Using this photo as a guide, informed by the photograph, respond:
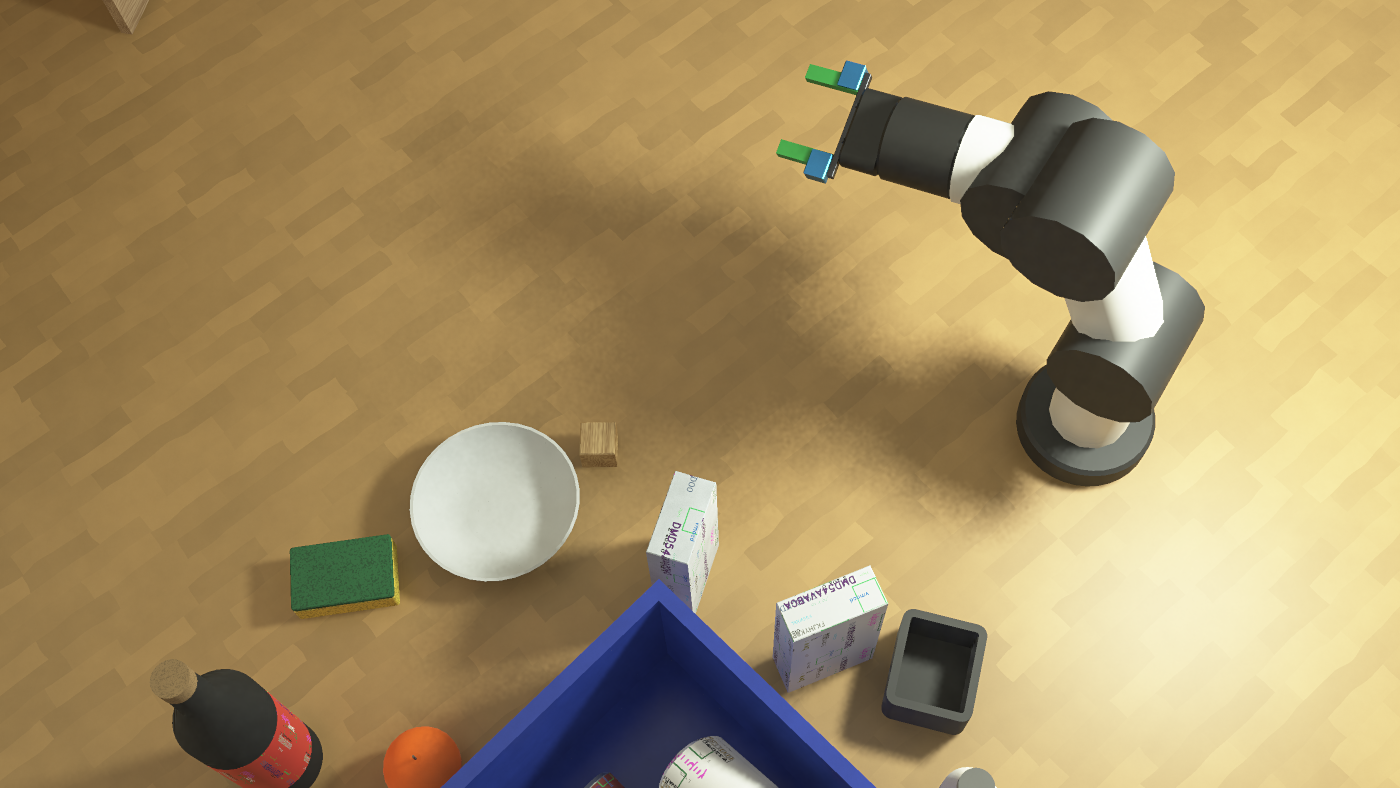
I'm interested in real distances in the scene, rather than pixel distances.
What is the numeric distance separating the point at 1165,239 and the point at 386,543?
878mm

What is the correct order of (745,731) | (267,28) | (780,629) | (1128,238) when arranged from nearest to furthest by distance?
(1128,238) < (780,629) < (745,731) < (267,28)

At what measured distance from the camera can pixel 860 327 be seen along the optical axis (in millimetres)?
1566

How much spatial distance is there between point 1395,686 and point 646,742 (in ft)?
2.300

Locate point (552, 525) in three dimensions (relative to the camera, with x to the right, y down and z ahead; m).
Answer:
(-0.146, 0.130, 1.469)

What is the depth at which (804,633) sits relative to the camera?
49.09 inches

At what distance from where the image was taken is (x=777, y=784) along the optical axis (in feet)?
4.473

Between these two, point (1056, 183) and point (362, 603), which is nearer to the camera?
point (1056, 183)

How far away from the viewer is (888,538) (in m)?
1.465

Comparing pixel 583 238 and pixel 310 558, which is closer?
pixel 310 558

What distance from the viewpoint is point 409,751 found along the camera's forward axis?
132.4cm

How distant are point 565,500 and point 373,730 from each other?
0.283m

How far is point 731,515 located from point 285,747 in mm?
473

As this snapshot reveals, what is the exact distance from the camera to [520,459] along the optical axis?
4.918ft

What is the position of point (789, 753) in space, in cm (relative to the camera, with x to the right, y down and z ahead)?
(7.8, 31.4, 130.1)

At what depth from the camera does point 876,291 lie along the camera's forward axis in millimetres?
1584

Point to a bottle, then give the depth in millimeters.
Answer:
(238, 727), 1194 millimeters

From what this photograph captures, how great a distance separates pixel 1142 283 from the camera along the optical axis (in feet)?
4.074
